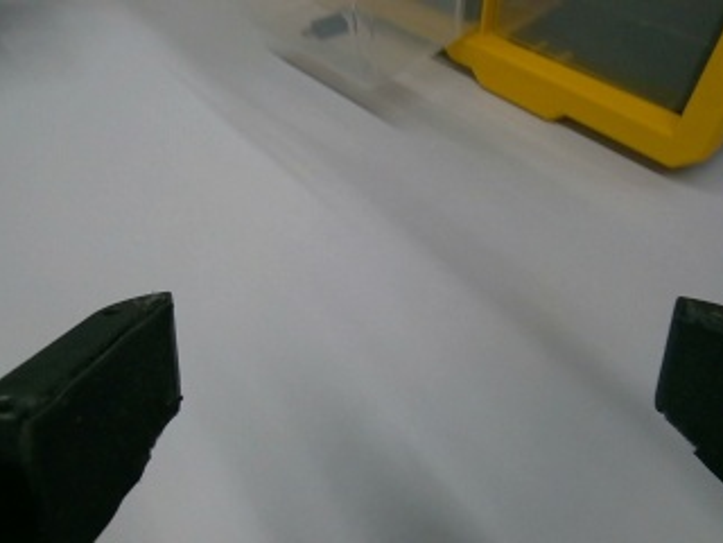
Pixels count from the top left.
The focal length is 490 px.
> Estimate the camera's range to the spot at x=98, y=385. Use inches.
2.6 in
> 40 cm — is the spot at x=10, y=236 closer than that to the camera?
Yes
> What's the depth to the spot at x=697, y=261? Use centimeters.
19.6 cm
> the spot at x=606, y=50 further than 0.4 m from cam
No
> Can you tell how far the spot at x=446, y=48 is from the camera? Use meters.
0.293 m
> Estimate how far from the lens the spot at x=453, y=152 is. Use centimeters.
25.1 cm
